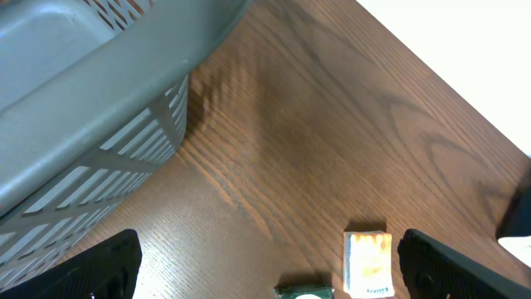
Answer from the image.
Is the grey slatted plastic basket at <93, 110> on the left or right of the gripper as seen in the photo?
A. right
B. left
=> B
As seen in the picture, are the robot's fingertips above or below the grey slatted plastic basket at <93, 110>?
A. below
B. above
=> A
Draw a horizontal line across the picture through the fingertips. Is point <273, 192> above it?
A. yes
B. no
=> A
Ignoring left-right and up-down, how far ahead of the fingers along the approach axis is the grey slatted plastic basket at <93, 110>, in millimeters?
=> 6 mm
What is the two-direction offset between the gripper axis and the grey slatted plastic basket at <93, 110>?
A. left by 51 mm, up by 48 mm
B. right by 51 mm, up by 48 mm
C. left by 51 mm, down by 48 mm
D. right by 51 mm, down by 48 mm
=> A
